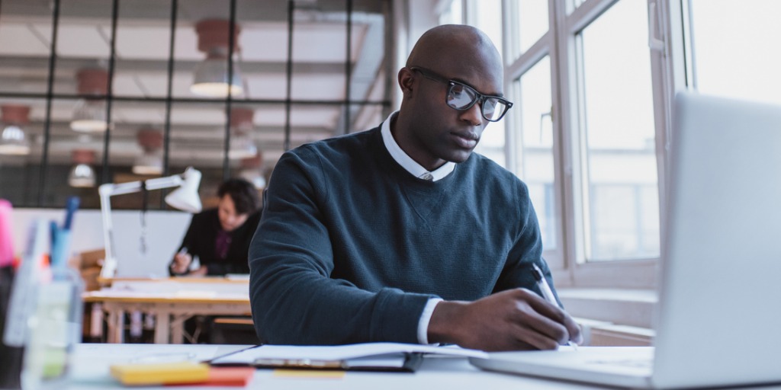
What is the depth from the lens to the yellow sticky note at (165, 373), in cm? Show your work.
Opposite edges: (111, 375), (209, 372)
Real span parallel to the image plane ≈ 9.0 cm
Span in pixels = √((209 − 111)² + (375 − 372)²) = 98 px
Focal length ≈ 690 px
Distance from the camera = focal length × real span ÷ span in pixels = 690 × 9.0 ÷ 98 = 63.4 cm
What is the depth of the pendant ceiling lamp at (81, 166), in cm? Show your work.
Opposite edges: (81, 149), (81, 188)
Real span parallel to the image plane ≈ 39.4 cm
Span in pixels = 188 − 149 = 39 px
Distance from the camera = focal length × real span ÷ span in pixels = 690 × 39.4 ÷ 39 = 697.1 cm
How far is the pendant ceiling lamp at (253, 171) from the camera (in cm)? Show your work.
Opposite edges: (260, 152), (260, 190)
Real span parallel to the image plane ≈ 39.5 cm
Span in pixels = 190 − 152 = 38 px
Distance from the camera = focal length × real span ÷ span in pixels = 690 × 39.5 ÷ 38 = 717.2 cm
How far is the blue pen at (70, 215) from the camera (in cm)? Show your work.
Opposite edges: (75, 196), (65, 229)
Real span parallel to the image plane ≈ 3.2 cm
Span in pixels = √((75 − 65)² + (229 − 196)²) = 34 px
Distance from the camera = focal length × real span ÷ span in pixels = 690 × 3.2 ÷ 34 = 64.9 cm
